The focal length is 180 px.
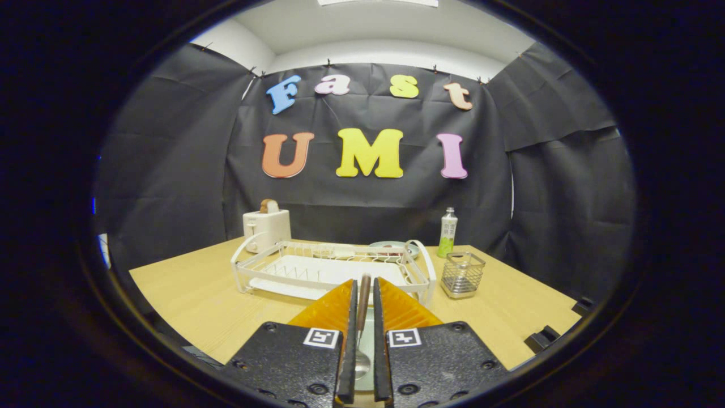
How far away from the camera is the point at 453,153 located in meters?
0.908

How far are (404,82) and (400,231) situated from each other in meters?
1.096

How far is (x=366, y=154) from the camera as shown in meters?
0.918

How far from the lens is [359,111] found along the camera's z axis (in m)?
0.903

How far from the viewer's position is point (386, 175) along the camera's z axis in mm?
921

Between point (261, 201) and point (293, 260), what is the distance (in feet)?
1.942

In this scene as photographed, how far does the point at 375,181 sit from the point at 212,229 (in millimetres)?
1004

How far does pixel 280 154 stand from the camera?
2.924 feet

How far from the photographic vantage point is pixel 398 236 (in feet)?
3.029

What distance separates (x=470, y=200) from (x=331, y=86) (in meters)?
1.159

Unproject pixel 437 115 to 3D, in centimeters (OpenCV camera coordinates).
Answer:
(42.5, -65.2, 91.0)

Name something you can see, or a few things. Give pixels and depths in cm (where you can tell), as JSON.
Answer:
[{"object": "pale green dish", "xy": [396, 247]}, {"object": "green-and-white bottle", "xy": [447, 234], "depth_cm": 62.7}, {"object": "white wire dish rack", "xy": [318, 271]}, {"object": "small wire mesh basket", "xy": [462, 275]}, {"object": "white toaster", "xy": [266, 227], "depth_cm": 55.1}, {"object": "spoon", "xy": [362, 318]}]

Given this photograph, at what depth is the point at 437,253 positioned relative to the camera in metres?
0.660

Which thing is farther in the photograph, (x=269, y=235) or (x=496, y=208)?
(x=496, y=208)

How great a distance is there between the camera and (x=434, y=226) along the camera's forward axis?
0.923 metres

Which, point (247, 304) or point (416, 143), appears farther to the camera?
point (416, 143)

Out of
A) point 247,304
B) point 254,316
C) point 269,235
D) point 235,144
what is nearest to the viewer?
point 254,316

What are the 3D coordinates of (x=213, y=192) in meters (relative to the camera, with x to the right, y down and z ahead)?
(-0.902, -0.115, 0.777)
